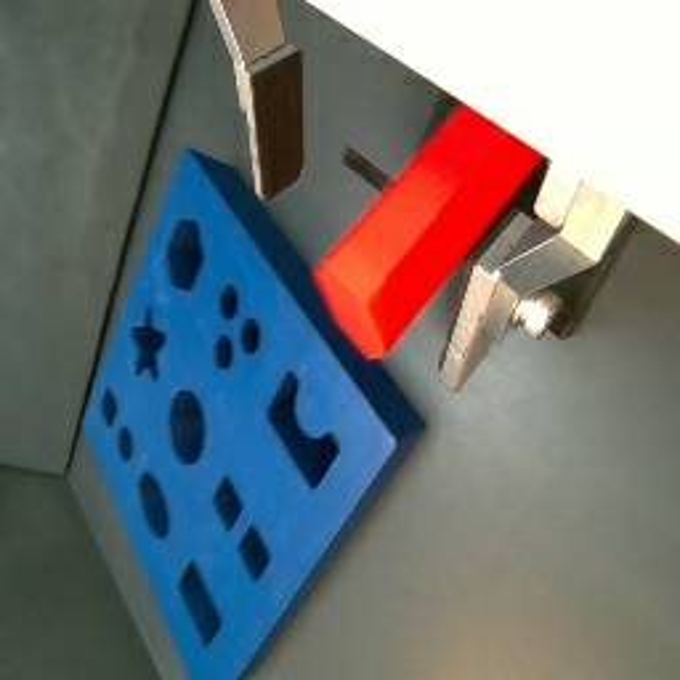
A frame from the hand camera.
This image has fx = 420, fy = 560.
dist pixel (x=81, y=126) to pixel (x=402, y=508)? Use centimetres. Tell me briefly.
The distance from pixel (x=81, y=126) to pixel (x=402, y=508) is 38.0 cm.
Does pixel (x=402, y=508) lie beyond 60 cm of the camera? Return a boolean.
False
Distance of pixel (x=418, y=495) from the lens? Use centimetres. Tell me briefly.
Judging by eye, pixel (x=418, y=495) is 26.9 cm from the camera.
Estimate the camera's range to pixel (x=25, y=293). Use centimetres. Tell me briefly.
The distance from the camera to pixel (x=25, y=293) is 42.2 cm.
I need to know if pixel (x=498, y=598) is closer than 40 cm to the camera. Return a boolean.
True
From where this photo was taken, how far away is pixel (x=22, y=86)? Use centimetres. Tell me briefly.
The depth at pixel (x=22, y=86) is 36.3 cm.
